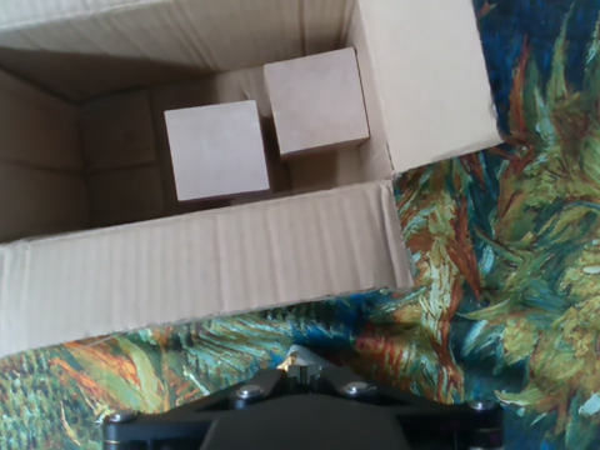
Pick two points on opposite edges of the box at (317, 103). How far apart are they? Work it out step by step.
Physical size: about 5.9 cm
Opposite edges: (308, 57), (326, 149)
Size in pixels = sqrt((326 - 308)^2 + (149 - 57)^2) = 94 px
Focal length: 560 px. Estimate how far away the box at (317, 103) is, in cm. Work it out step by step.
Depth = focal length * physical size / size in pixels = 560 * 5.9 / 94 = 35.1 cm
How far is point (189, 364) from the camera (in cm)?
42.0
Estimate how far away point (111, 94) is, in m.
0.415
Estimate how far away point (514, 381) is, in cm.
41.8
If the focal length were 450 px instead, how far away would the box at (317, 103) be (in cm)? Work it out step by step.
Depth = focal length * physical size / size in pixels = 450 * 5.9 / 94 = 28.2 cm
